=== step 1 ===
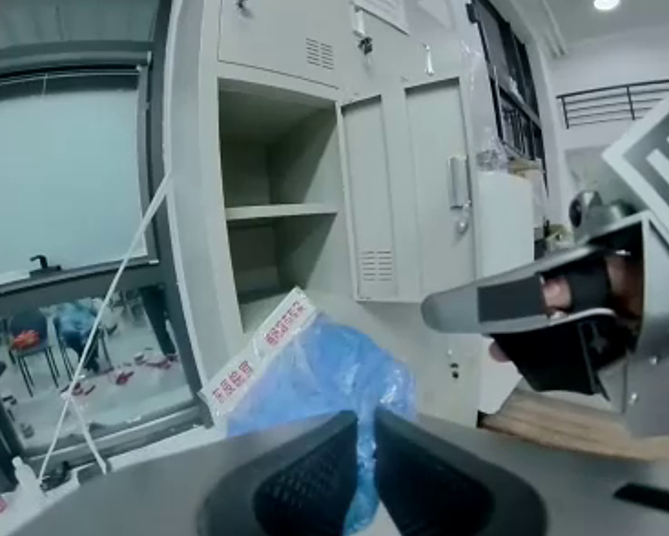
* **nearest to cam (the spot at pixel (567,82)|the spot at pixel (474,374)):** spot at pixel (474,374)
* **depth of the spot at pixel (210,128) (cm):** 38.9
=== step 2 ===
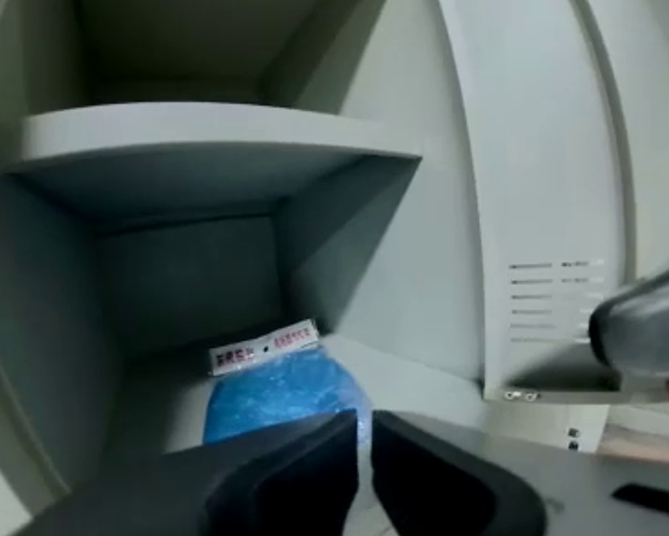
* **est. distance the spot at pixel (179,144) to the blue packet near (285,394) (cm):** 19.5
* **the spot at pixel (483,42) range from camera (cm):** 14.6
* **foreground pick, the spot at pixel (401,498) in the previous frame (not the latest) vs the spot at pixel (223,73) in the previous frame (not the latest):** spot at pixel (401,498) in the previous frame (not the latest)
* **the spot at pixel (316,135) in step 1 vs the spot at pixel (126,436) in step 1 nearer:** spot at pixel (316,135) in step 1
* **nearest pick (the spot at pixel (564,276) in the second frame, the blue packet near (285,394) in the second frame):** spot at pixel (564,276) in the second frame
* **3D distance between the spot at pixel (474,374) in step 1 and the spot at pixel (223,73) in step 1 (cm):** 117.8
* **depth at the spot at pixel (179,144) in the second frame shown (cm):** 12.0
